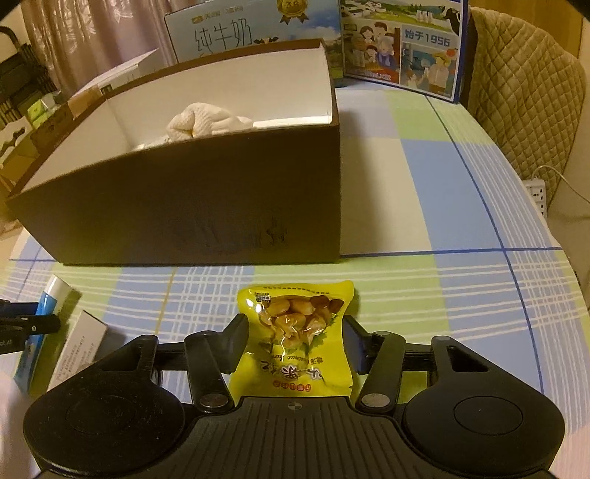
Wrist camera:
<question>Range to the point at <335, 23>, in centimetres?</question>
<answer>Roughly 31.8 centimetres from the viewpoint.</answer>
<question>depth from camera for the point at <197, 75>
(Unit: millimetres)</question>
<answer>Its depth is about 300 millimetres.</answer>
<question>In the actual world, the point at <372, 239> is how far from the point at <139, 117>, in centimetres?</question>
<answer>About 39.2 centimetres, straight-line.</answer>
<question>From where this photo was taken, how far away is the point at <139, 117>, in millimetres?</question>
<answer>I'd say 347 millimetres.</answer>
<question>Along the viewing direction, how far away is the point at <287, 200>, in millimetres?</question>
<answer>It's roughly 163 millimetres from the lens.</answer>
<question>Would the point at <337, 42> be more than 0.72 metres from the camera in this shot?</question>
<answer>No</answer>
